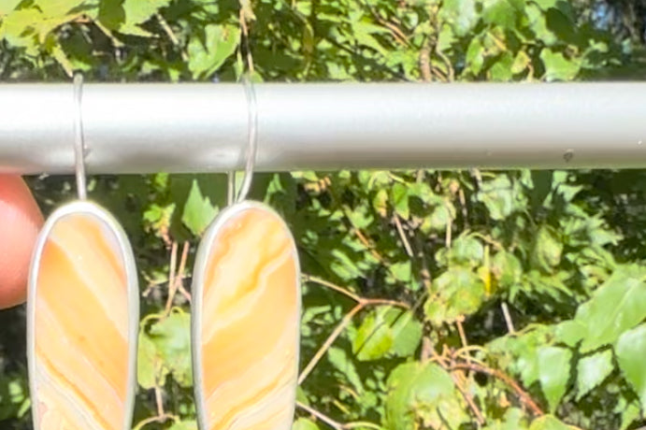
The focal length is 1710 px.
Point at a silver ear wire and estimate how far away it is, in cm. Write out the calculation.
Location: (78, 138)
Opposite edges: (77, 74), (81, 199)
Size in the image = √((81 - 77)² + (199 - 74)²) = 125 px
Actual size ≈ 1.4 cm
Depth = focal length × actual size / size in the image = 1710 × 1.4 / 125 = 19.2 cm
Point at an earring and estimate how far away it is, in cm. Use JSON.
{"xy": [79, 389], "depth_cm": 19.3}
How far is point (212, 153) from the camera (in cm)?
19.0
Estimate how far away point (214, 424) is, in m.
0.196
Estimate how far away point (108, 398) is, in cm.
19.4
